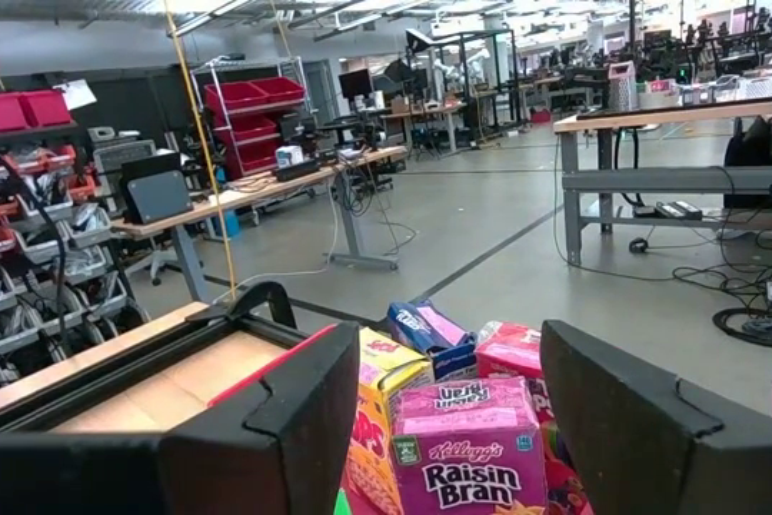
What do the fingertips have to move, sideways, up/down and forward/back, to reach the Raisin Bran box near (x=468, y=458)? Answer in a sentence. Getting the fingertips onto the Raisin Bran box near (x=468, y=458) requires moving 2.0 centimetres right, 11.2 centimetres down and 7.9 centimetres forward.
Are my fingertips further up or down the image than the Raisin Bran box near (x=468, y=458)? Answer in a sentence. In the image, the fingertips appear further up.
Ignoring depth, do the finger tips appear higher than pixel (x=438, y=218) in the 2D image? No.
